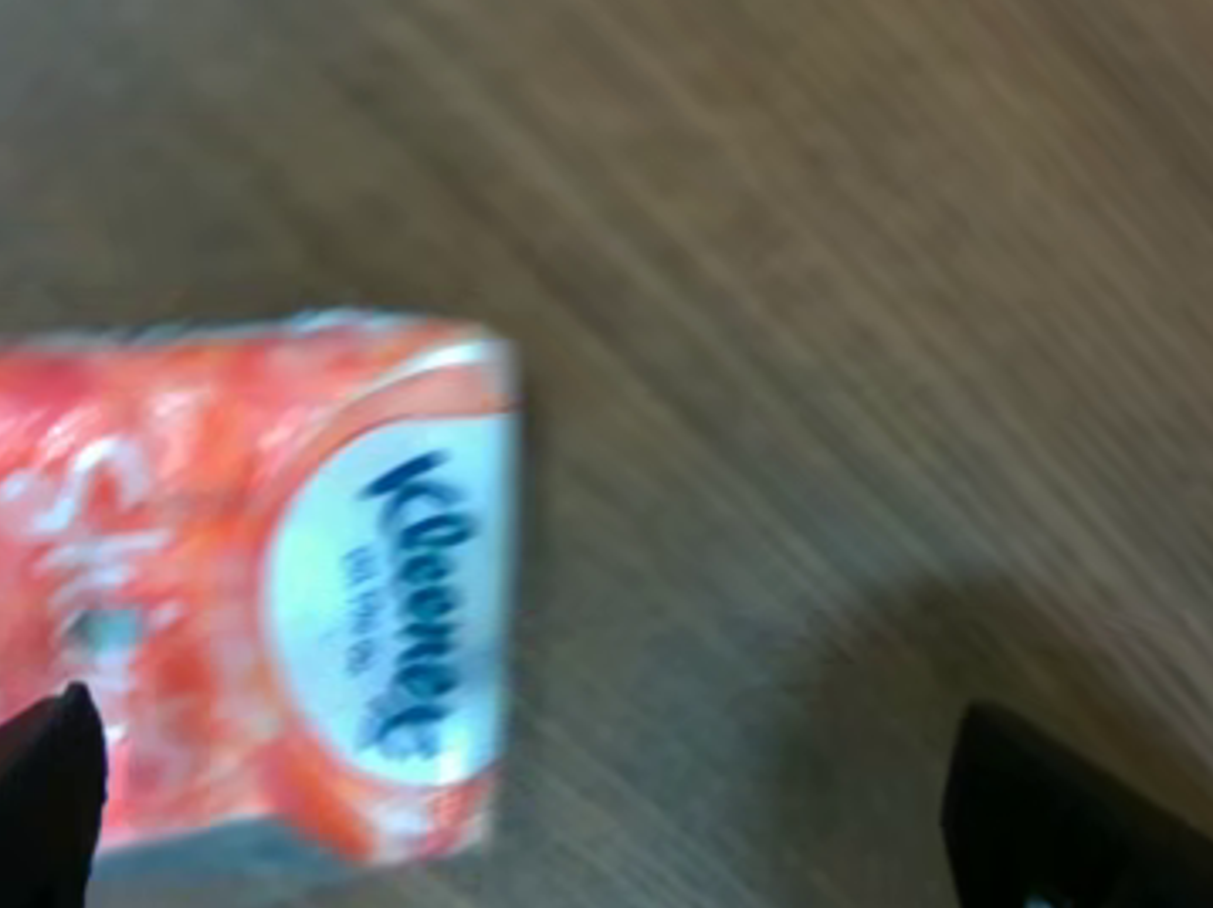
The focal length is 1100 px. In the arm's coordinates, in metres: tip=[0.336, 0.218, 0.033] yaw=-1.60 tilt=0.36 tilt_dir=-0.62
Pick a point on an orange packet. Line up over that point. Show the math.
Orange packet: pixel (184, 520)
Where the gripper would land: (469, 621)
Gap right in the picture ≈ -0.030 m
Gap up in the picture ≈ 0.014 m
Picture right, in the arm's axes = (cos(yaw), sin(yaw)) = (cos(-1.60), sin(-1.60)) = (-0.029, -1.000)
Picture up, in the arm's axes = (-sin(yaw), cos(yaw)) = (1.000, -0.029)
Move = gap right × picture right + gap up × picture up = -0.030 × (-0.029, -1.000) + 0.014 × (1.000, -0.029) = (0.015, 0.030) m
Target = tip + move = (0.336, 0.218) + (0.015, 0.030) = (0.351, 0.248) m
Length of the move = √(0.015² + 0.030²) = 0.034 m
Lined up before the move (within 0.02 m)? 0.034 ≥ 0.02, so no
